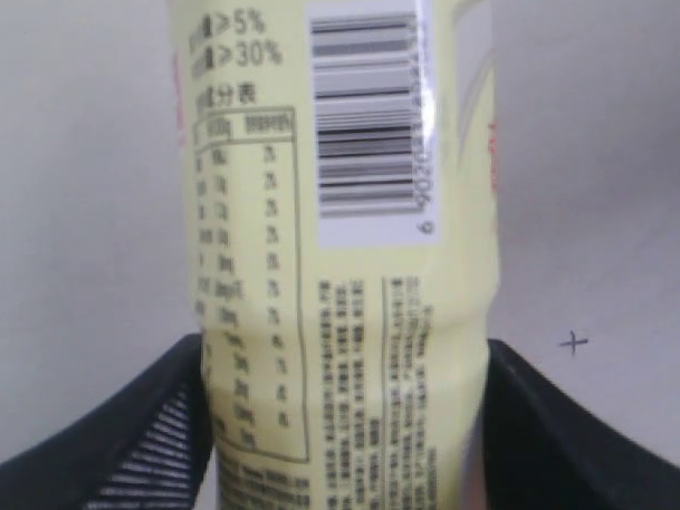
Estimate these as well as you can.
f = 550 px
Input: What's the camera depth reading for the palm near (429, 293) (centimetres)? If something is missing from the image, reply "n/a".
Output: n/a
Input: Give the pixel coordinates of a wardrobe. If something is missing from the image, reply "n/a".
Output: n/a
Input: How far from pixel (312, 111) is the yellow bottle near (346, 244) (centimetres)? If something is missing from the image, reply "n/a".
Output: Approx. 2 centimetres
